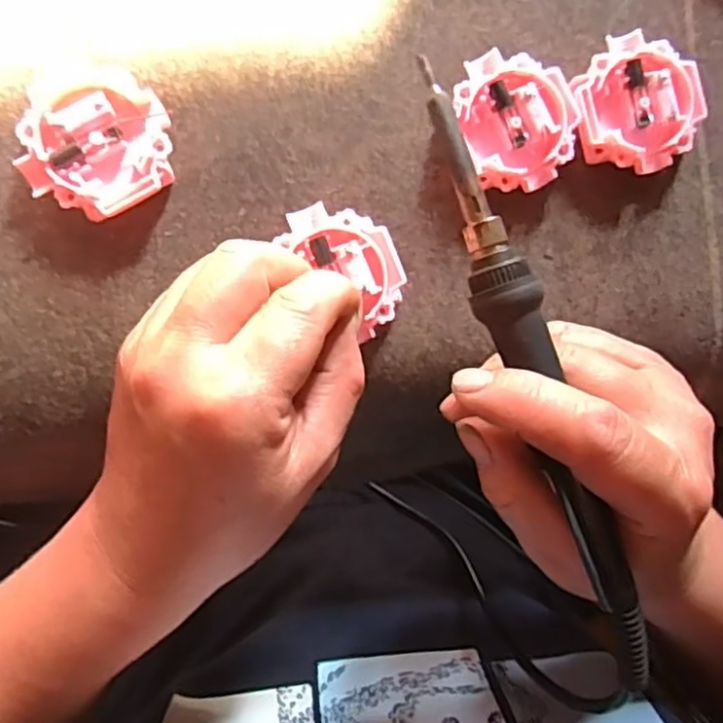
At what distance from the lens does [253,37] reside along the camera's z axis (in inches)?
10.30

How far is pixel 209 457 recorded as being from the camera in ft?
0.65

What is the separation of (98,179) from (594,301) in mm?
205

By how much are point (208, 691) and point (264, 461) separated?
0.17m

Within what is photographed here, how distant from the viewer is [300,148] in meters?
0.27

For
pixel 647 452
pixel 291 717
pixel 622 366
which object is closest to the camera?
pixel 647 452

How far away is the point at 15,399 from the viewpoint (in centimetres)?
26.0

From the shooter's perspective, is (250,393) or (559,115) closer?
(250,393)

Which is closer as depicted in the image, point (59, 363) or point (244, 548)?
point (244, 548)

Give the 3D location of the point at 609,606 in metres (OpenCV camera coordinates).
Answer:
(0.079, 0.078, 0.215)

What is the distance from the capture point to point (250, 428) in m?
0.20

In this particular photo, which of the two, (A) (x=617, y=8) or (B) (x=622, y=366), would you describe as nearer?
(B) (x=622, y=366)

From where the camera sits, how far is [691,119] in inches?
10.55

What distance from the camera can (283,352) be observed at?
204 mm

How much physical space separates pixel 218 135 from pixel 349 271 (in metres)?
0.08

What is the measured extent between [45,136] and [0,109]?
0.03m

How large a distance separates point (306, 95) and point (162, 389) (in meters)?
0.14

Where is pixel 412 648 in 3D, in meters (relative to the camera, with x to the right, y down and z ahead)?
(0.025, 0.141, 0.334)

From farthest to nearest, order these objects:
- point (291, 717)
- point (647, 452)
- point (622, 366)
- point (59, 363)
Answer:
point (291, 717) → point (59, 363) → point (622, 366) → point (647, 452)

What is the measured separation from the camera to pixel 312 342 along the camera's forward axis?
0.691 feet

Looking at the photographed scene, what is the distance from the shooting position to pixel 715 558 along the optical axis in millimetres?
273

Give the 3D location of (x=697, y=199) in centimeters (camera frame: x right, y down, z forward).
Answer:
(14.6, -7.1, 28.5)

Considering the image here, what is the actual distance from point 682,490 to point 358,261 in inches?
5.39
